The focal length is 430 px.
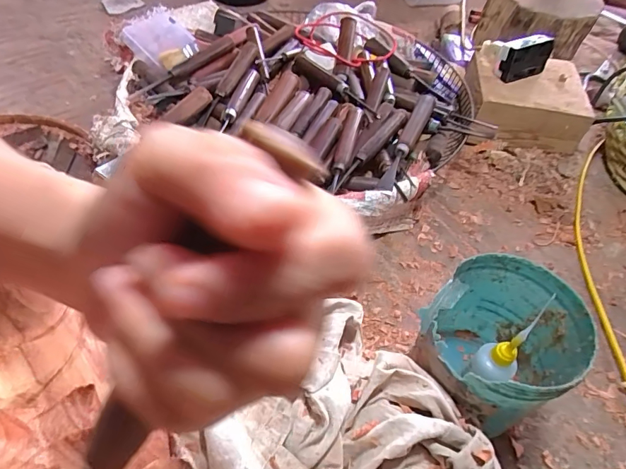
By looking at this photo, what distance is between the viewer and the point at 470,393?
1.021 ft

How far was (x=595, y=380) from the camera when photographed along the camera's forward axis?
0.419 meters

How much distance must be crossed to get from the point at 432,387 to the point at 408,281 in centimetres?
18.3

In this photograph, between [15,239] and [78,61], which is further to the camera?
[78,61]

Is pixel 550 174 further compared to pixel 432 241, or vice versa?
pixel 550 174

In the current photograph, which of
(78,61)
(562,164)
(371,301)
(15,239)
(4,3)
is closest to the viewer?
(15,239)

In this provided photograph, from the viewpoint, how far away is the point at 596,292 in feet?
1.595

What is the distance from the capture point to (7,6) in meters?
0.893

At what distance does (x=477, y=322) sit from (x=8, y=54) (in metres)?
0.898

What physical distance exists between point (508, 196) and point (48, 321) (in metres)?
0.543

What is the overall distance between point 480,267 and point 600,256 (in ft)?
0.854

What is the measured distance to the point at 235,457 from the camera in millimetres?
216

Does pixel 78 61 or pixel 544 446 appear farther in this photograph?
pixel 78 61

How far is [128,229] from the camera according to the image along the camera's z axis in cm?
11.5

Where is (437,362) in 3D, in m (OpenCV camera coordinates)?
(0.094, 0.097, 0.327)

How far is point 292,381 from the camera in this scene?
0.096m

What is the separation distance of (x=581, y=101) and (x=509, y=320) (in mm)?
391

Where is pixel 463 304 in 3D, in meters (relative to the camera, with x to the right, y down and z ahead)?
(0.140, 0.065, 0.402)

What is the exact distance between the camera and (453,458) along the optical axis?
279 millimetres

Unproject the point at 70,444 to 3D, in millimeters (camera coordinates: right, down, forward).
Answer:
(-91, 79, 162)

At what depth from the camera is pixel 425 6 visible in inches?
39.95

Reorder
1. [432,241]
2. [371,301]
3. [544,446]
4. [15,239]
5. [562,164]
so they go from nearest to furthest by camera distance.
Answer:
[15,239], [544,446], [371,301], [432,241], [562,164]

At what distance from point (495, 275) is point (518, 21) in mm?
622
